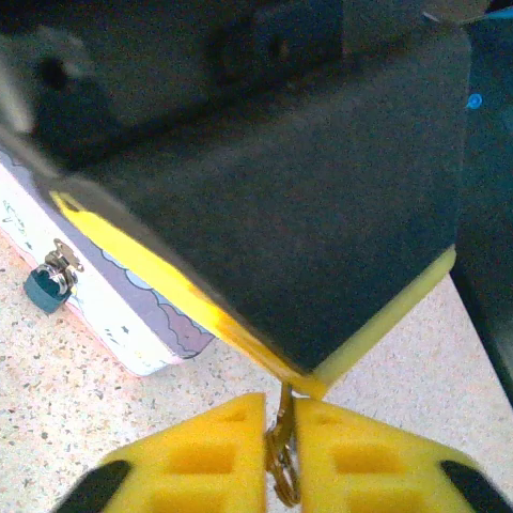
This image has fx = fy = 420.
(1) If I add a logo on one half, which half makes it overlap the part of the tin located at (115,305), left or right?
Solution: Left
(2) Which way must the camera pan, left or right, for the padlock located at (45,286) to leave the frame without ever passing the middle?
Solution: Right
